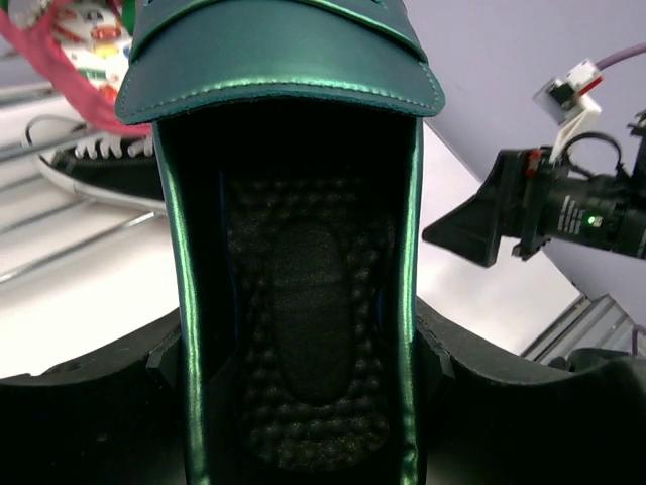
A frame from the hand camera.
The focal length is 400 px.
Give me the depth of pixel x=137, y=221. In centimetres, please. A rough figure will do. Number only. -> 51
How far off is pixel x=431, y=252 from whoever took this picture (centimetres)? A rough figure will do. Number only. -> 65
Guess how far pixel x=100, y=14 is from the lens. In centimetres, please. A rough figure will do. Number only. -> 37
